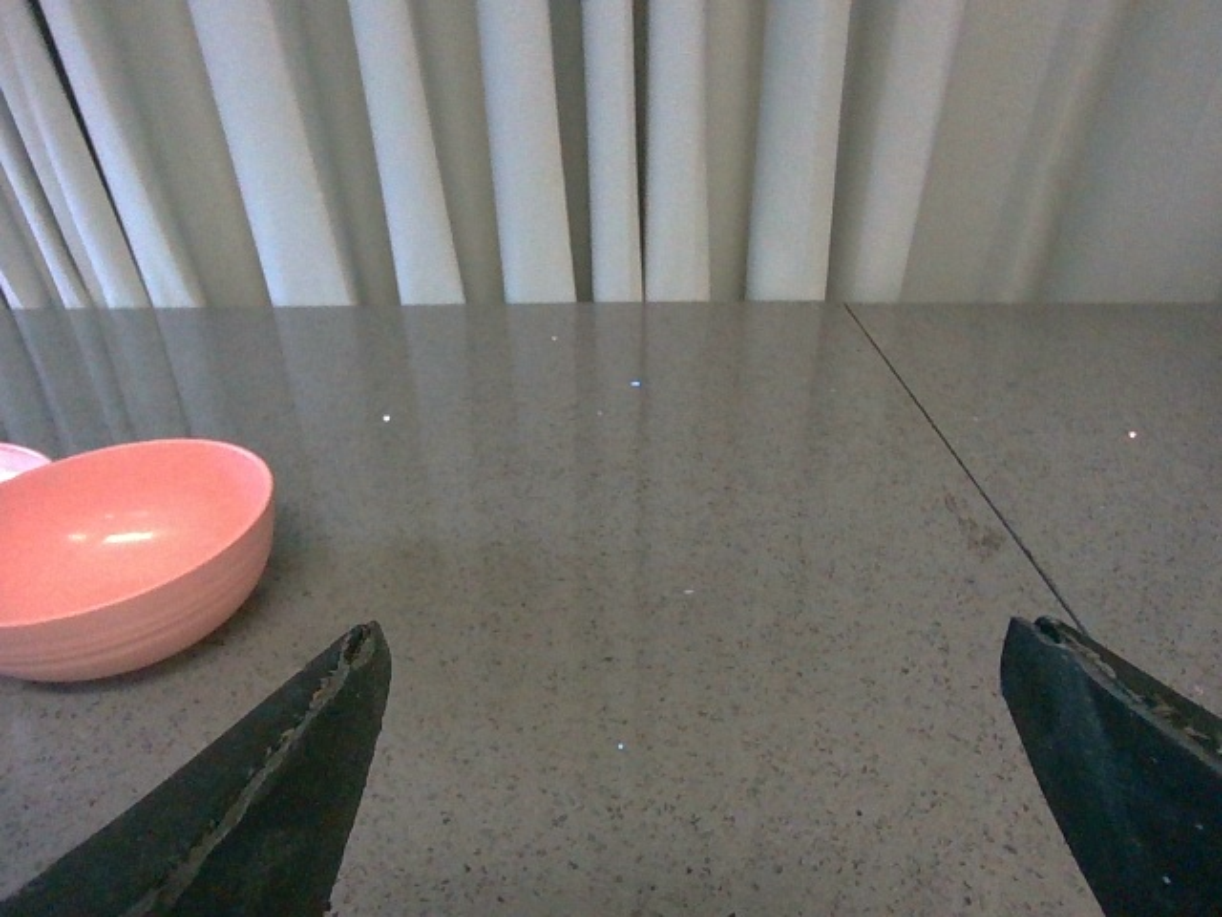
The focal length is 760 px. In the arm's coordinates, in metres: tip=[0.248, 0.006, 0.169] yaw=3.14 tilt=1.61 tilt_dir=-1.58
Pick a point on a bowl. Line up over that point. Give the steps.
Bowl: pixel (117, 551)
Going straight down, the gripper lands: below the image
Offset right in the image ≈ -0.241 m
Offset up in the image ≈ 0.213 m
Image right, in the arm's axes = (cos(yaw), sin(yaw)) = (cos(3.14), sin(3.14)) = (-1.000, 0.002)
Image up, in the arm's axes = (-sin(yaw), cos(yaw)) = (-0.002, -1.000)
Move = offset right · image right + offset up · image up = -0.241 · (-1.000, 0.002) + 0.213 · (-0.002, -1.000) = (0.241, -0.213) m
Target = tip + move = (0.248, 0.006) + (0.241, -0.213) = (0.489, -0.207) m
Length of the move = √(0.241² + (-0.213)²) = 0.322 m
Lined up already (within 0.02 m)? 0.322 ≥ 0.02, so no
